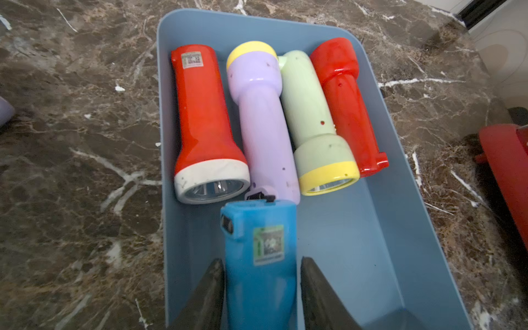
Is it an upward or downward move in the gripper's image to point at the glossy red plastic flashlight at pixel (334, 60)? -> up
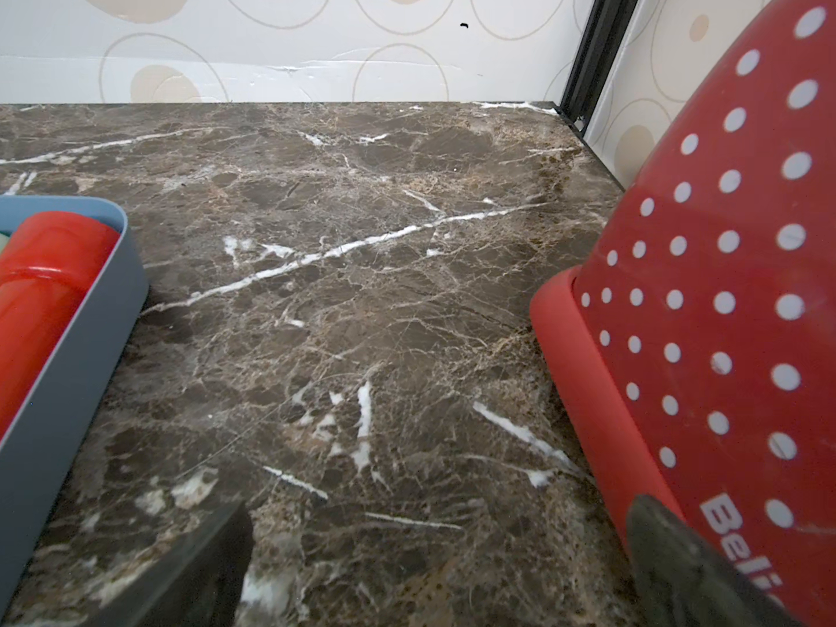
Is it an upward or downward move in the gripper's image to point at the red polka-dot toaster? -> up
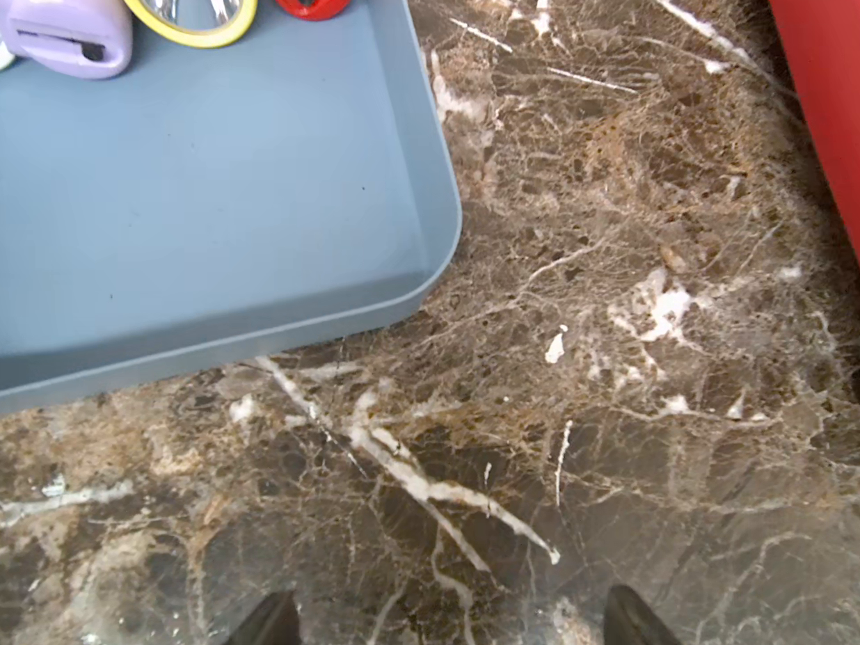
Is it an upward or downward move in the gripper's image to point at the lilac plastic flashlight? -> up
